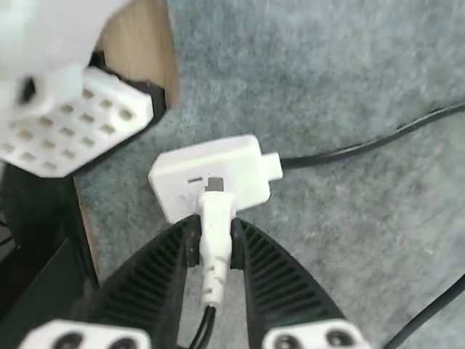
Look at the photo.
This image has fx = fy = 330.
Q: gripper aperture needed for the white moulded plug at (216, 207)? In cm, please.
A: Approximately 1.2 centimeters.
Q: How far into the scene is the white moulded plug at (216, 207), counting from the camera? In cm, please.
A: I'd estimate 12.6 centimeters.
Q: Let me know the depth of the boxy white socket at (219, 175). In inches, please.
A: Estimated at 5.4 inches.
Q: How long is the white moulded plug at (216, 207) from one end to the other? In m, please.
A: That's around 0.043 meters.
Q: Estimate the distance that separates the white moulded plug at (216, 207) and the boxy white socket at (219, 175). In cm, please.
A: Somewhere around 1.7 centimeters.
